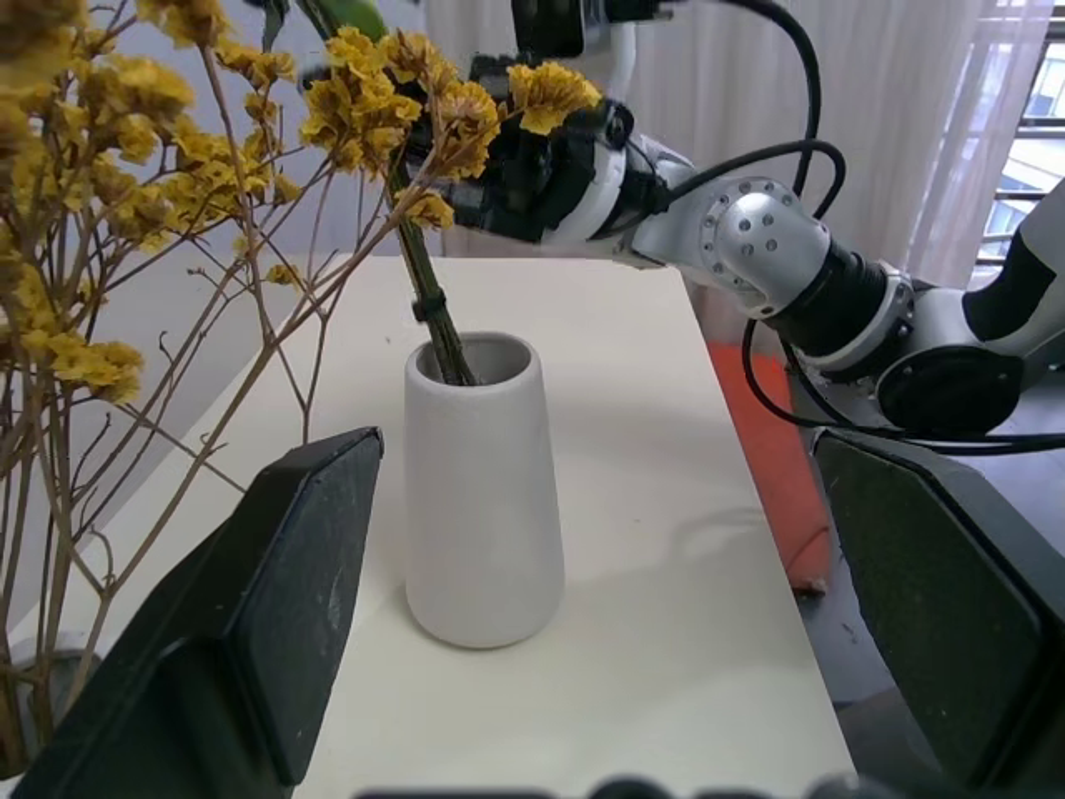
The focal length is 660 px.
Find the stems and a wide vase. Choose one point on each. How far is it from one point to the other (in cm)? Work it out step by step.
Stems: pixel (436, 323), depth: about 27.4 cm
Wide vase: pixel (481, 491), depth: about 28.5 cm
Offset across the image: about 7.4 cm
Depth offset = 28.5 - 27.4 = 1.1 cm
Straight-line distance = sqrt(offset across the image^2 + depth offset^2) = sqrt(7.4^2 + 1.1^2) = 7.5 cm
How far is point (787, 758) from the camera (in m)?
0.273
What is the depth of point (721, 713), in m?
0.291
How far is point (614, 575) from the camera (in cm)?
36.1
